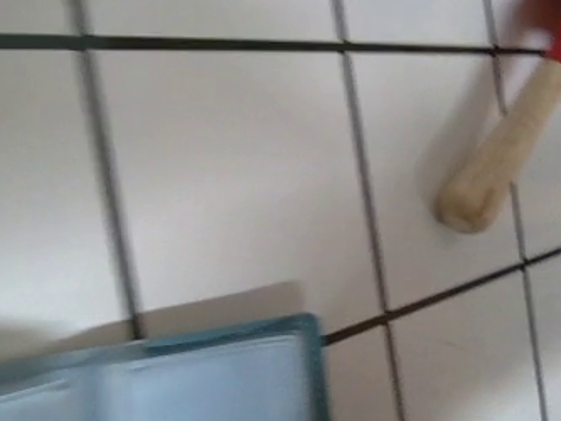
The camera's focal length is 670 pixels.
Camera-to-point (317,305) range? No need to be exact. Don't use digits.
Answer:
twenty-two centimetres
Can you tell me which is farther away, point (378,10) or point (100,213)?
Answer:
point (378,10)
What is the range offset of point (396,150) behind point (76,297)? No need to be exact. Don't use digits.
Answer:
nine centimetres
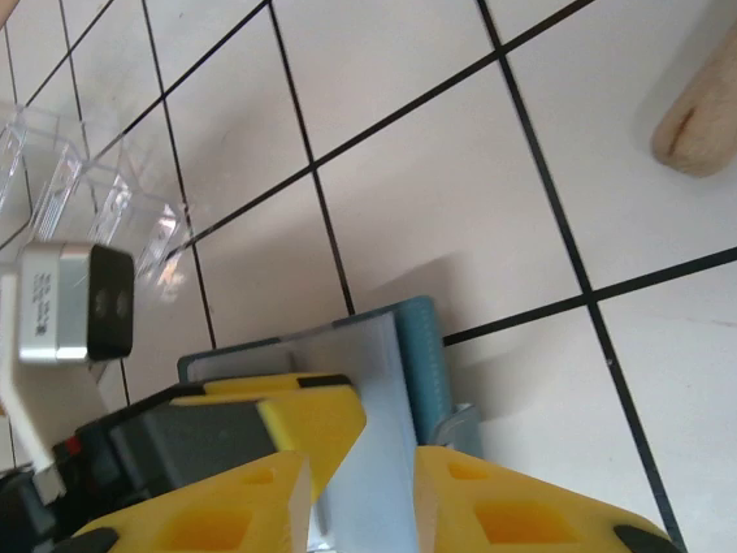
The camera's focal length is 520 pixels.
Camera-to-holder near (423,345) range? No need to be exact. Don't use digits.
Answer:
nineteen centimetres
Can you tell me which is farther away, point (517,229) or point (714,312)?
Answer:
point (517,229)
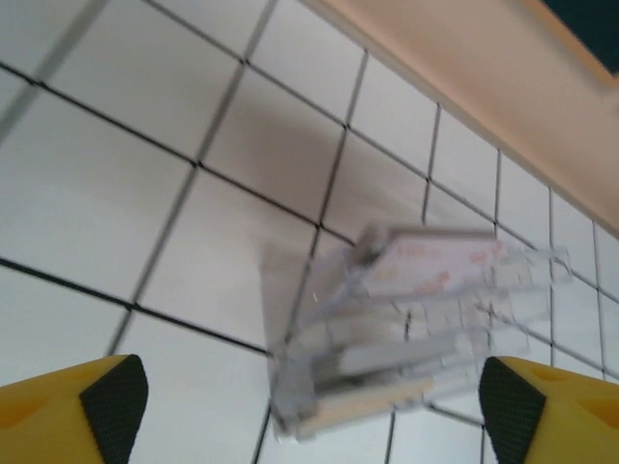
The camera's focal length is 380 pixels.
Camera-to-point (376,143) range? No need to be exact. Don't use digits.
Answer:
thirty-five centimetres
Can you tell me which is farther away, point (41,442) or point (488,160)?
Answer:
point (488,160)
